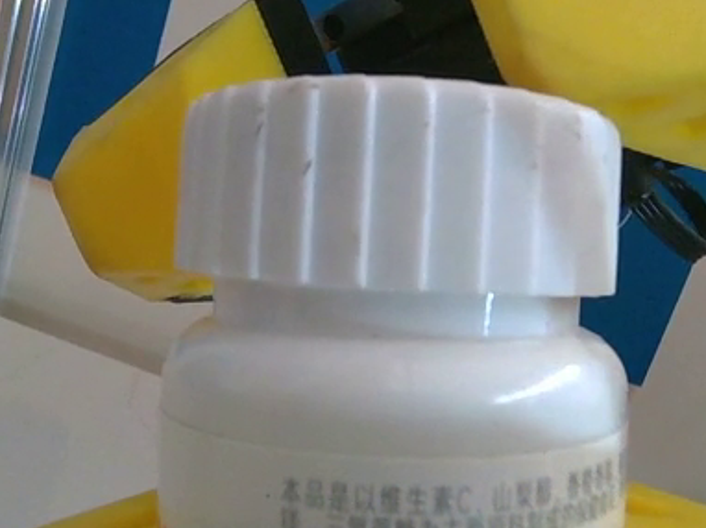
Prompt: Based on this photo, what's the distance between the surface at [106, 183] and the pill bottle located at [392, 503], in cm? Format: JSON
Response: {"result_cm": 7.0}

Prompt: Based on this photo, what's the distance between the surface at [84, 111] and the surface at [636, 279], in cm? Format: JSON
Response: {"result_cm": 54.4}

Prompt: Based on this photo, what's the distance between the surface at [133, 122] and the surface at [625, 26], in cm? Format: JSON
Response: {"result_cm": 7.7}

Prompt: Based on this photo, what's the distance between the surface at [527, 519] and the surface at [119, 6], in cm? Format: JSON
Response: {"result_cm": 71.6}

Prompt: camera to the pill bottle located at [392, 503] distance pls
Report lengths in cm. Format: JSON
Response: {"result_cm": 5.1}

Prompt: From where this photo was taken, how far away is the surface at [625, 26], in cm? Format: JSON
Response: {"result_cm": 5.5}

